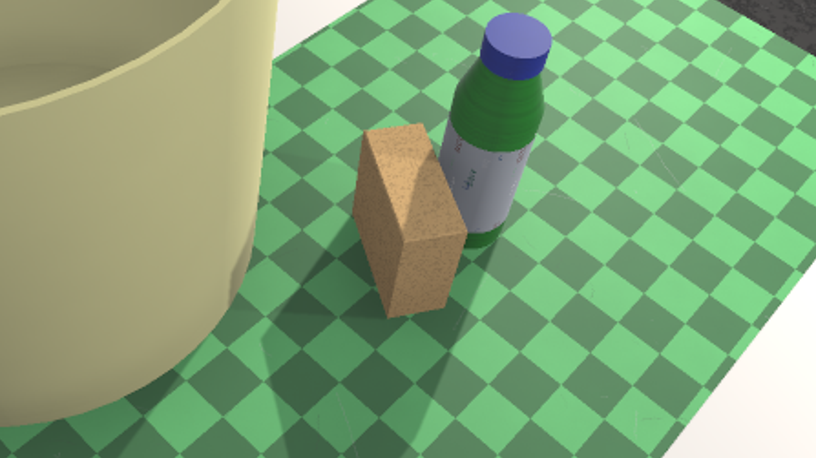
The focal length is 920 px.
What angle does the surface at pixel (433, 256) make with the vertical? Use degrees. 0 degrees.
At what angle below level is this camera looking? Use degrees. 52 degrees.
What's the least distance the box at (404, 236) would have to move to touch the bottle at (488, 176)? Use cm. 0.8 cm.
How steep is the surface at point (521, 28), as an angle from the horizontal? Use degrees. 0 degrees.
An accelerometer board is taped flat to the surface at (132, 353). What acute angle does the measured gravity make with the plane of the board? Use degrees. 4 degrees.
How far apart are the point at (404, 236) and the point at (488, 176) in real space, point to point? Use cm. 6.2 cm.
